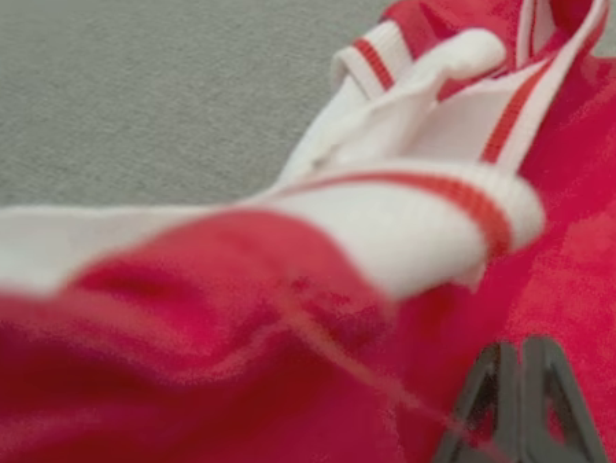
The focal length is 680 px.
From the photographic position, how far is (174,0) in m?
0.438

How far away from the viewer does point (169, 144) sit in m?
0.282

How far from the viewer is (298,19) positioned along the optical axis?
359mm

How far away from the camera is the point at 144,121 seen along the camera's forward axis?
305 millimetres
